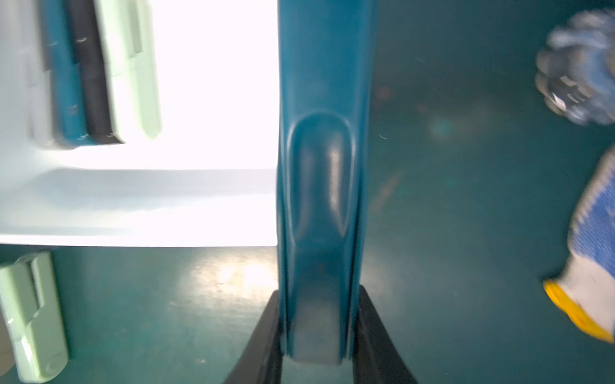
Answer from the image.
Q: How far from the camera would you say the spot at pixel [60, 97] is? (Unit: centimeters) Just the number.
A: 20.8
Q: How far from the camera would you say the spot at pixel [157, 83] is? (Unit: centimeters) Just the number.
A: 23.3
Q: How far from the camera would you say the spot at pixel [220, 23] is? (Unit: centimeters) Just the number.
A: 22.2
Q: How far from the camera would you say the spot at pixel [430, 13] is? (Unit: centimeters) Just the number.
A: 21.3
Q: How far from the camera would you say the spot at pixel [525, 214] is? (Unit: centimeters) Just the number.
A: 22.0
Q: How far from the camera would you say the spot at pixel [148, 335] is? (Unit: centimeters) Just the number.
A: 26.7
